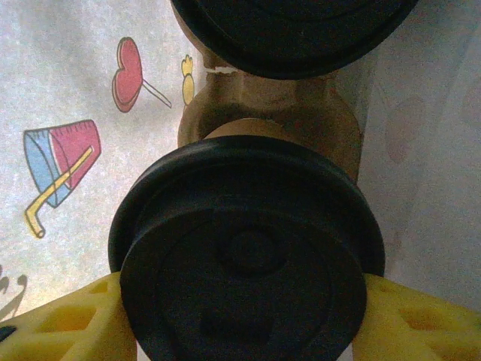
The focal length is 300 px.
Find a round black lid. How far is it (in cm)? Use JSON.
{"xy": [244, 241], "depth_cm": 7.4}
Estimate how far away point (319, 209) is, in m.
0.076
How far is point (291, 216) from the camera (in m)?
0.069
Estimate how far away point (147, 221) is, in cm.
7.7
